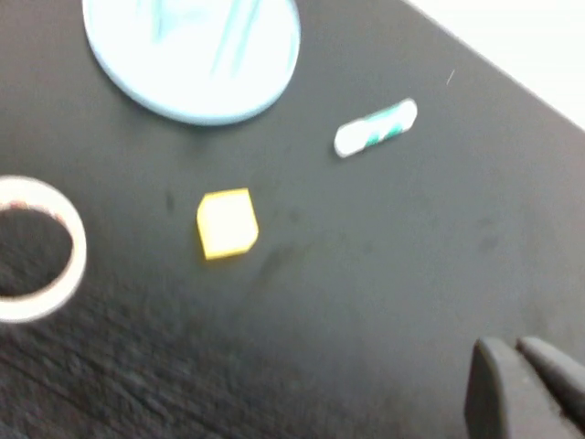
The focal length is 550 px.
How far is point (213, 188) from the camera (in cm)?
46.1
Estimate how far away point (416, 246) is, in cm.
50.9
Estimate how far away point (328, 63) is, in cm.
54.0
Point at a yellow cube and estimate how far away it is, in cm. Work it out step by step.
Position in the image: (226, 217)
Edges: (199, 229), (255, 217)
Apparent span = sqrt((255 - 199)**2 + (229 - 217)**2) = 57 px
True span ~ 4.6 cm
Distance = focal length * true span / apparent span = 550 * 4.6 / 57 = 44.4 cm
